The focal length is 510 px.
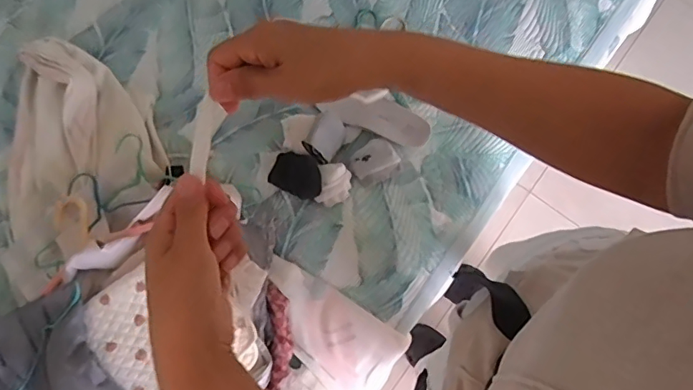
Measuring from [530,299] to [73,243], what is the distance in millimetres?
798

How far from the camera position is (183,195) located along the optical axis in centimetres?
34.9

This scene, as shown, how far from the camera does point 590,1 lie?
1.022 m

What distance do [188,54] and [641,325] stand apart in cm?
103.5

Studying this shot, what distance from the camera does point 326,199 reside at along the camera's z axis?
972 millimetres

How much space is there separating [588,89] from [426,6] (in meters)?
0.855

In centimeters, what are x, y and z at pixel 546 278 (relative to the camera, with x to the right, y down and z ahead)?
(18.1, 7.4, 45.7)

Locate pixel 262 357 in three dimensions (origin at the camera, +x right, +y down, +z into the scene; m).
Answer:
(-0.140, 0.273, 0.896)

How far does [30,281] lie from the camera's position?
0.945 meters

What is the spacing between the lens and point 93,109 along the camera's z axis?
40.41 inches

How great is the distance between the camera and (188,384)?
1.018ft

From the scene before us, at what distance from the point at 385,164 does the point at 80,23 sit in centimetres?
74.7

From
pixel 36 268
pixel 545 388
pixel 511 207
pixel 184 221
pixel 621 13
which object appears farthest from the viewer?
pixel 511 207

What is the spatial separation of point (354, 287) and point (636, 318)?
737mm

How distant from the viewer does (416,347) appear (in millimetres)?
1327

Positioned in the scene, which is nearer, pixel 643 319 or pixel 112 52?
pixel 643 319

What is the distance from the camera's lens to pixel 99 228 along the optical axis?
917 mm

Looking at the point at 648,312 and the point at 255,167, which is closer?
the point at 648,312

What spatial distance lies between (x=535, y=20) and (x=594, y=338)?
0.956 metres

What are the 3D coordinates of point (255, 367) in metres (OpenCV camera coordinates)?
(-0.148, 0.284, 0.880)

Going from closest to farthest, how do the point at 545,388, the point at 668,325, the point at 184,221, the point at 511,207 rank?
the point at 668,325
the point at 545,388
the point at 184,221
the point at 511,207

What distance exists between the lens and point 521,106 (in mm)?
346

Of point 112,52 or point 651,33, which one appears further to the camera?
point 651,33
